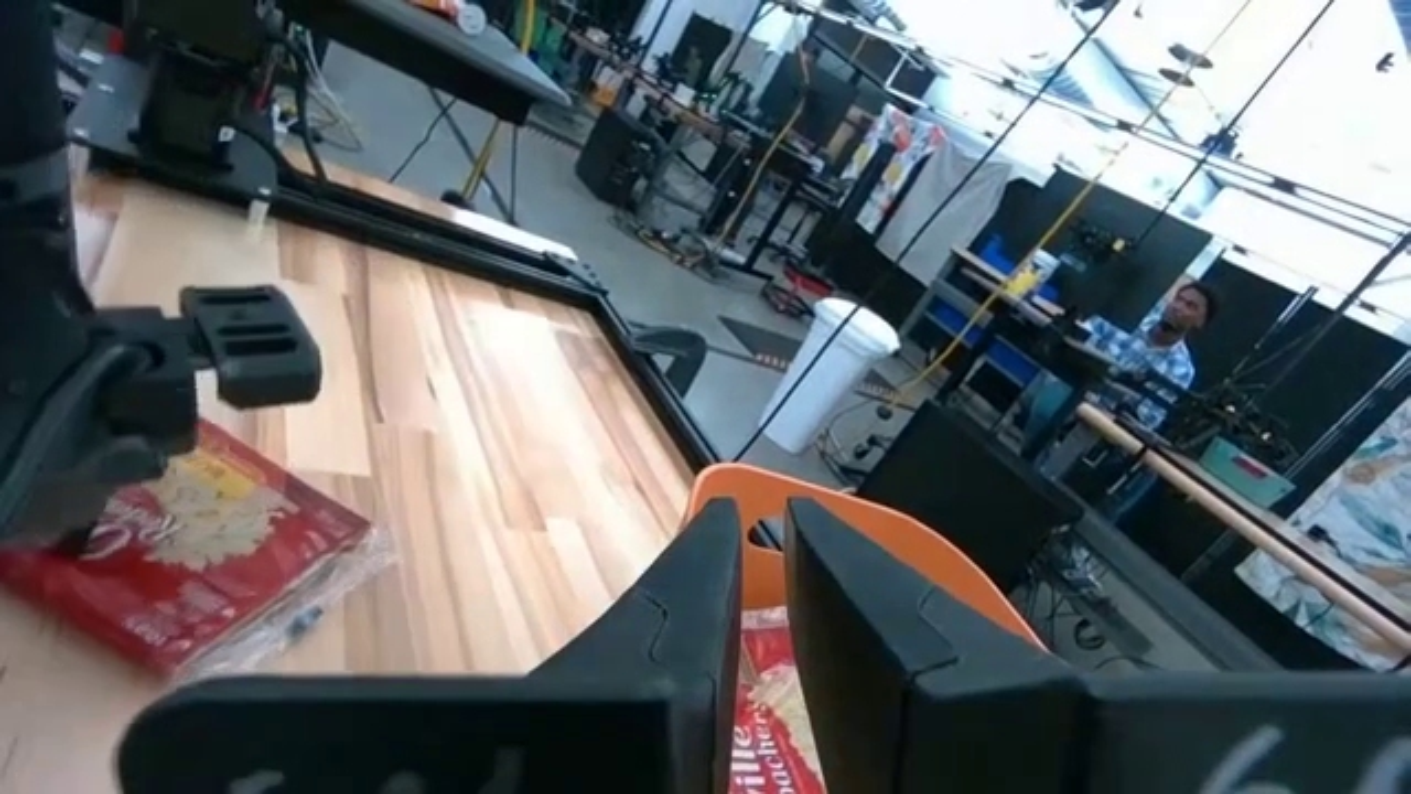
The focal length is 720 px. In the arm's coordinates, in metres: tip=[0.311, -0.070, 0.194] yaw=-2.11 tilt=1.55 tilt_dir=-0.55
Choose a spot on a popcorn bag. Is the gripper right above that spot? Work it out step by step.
Popcorn bag: pixel (228, 552)
Spot straight below the gripper: below the image
Gap right in the image: about -0.129 m
Gap up in the image: about 0.156 m
Image right, in the arm's axes = (cos(yaw), sin(yaw)) = (cos(-2.11), sin(-2.11)) = (-0.513, -0.858)
Image up, in the arm's axes = (-sin(yaw), cos(yaw)) = (0.858, -0.513)
Move = gap right * image right + gap up * image up = -0.129 * (-0.513, -0.858) + 0.156 * (0.858, -0.513) = (0.200, 0.031) m
Target = tip + move = (0.311, -0.070) + (0.200, 0.031) = (0.511, -0.039) m
Distance to move = sqrt(0.200^2 + 0.031^2) = 0.202 m
Lined up (within 0.02 m)? 0.202 >= 0.02, so no
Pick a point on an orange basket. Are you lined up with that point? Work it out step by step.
Orange basket: pixel (761, 488)
Spot straight below the gripper: below the image
Gap right in the image: about 0.069 m
Gap up in the image: about 0.214 m
Image right, in the arm's axes = (cos(yaw), sin(yaw)) = (cos(-2.11), sin(-2.11)) = (-0.513, -0.858)
Image up, in the arm's axes = (-sin(yaw), cos(yaw)) = (0.858, -0.513)
Move = gap right * image right + gap up * image up = 0.069 * (-0.513, -0.858) + 0.214 * (0.858, -0.513) = (0.148, -0.169) m
Target = tip + move = (0.311, -0.070) + (0.148, -0.169) = (0.459, -0.239) m
Distance to move = sqrt(0.148^2 + (-0.169)^2) = 0.225 m
Lined up (within 0.02 m)? 0.225 >= 0.02, so no
